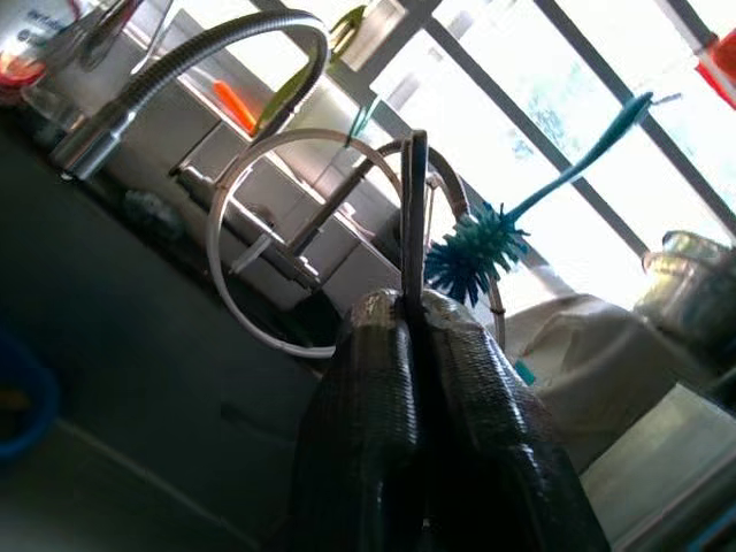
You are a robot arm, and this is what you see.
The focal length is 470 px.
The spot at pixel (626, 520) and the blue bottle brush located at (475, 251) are 0.208 m apart.
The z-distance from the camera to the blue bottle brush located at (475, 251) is 0.341 m.
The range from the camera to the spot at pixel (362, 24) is 0.488 m.
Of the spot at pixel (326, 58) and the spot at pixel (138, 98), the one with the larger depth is the spot at pixel (326, 58).
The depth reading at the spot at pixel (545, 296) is 0.537 m.
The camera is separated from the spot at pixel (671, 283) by 0.465 m.
